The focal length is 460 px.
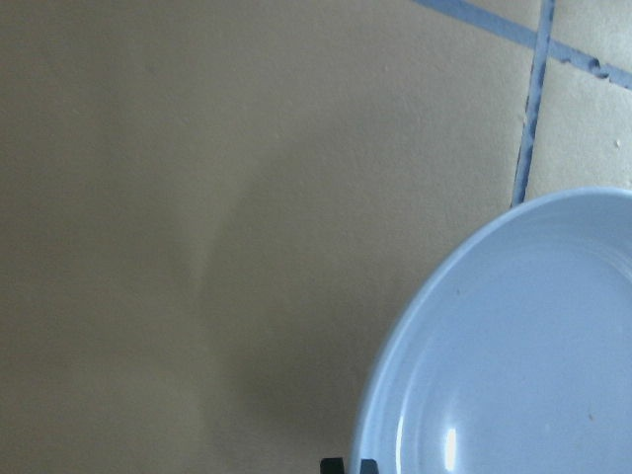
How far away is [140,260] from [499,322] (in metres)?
0.152

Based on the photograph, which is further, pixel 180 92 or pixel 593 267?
pixel 593 267

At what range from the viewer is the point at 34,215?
0.159 m

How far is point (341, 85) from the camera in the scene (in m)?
0.205

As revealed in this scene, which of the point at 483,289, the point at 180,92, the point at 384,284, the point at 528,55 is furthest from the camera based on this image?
the point at 528,55

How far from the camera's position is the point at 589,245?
20.3 cm

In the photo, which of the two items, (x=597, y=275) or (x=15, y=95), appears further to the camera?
(x=597, y=275)

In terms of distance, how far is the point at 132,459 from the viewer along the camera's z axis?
0.180 meters

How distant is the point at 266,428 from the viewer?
0.203m

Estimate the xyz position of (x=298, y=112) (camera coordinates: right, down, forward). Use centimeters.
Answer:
(-0.8, -5.5, 19.8)

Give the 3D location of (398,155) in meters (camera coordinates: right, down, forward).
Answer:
(0.039, -0.041, 0.221)

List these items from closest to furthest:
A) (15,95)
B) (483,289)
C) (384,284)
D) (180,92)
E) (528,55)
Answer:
(15,95) → (180,92) → (483,289) → (384,284) → (528,55)

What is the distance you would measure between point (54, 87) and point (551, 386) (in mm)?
232

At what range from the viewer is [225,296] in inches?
7.50

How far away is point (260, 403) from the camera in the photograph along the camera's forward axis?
0.659 ft

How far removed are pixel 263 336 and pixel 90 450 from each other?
7.8cm

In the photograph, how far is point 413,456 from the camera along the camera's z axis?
0.194 m

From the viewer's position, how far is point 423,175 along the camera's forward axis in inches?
8.99

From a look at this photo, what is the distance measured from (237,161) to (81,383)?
0.338 ft

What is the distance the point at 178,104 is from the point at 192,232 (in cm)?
5.0

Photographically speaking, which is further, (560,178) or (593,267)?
(560,178)

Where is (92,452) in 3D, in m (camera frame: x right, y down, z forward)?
(-0.085, 0.081, 0.173)

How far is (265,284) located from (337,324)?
41 mm
